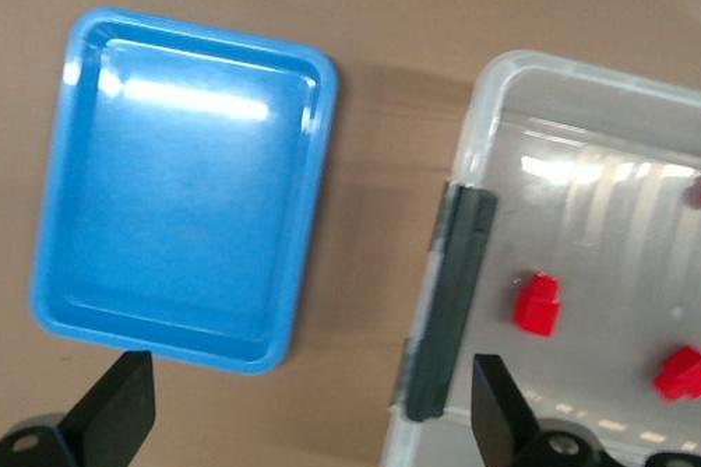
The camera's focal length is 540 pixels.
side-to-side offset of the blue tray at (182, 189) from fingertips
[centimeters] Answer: It's 16.0 centimeters to the left.
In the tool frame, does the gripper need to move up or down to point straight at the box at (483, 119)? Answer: You'd move up.
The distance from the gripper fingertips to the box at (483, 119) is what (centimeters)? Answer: 26.5 centimeters in a straight line.
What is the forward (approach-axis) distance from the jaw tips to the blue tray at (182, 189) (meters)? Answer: Close to 0.396 meters.
